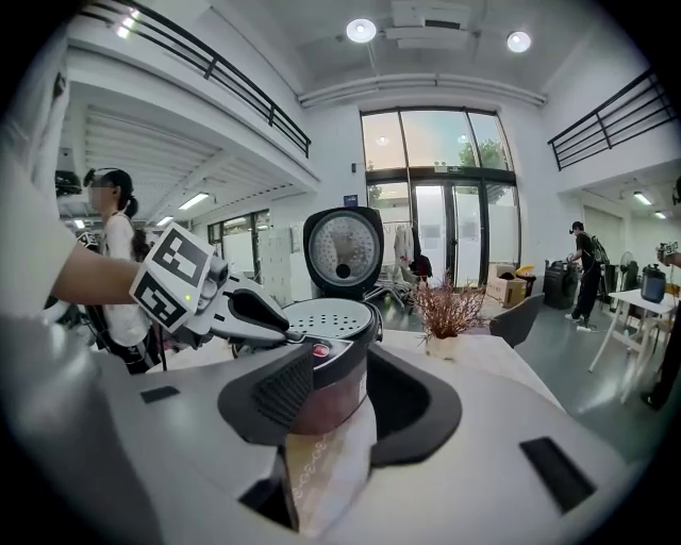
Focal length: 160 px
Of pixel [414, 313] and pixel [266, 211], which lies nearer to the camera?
pixel [414, 313]
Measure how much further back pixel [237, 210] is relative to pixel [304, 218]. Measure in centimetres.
71
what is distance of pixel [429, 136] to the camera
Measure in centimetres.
276
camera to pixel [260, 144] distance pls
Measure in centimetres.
171
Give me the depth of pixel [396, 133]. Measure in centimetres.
295
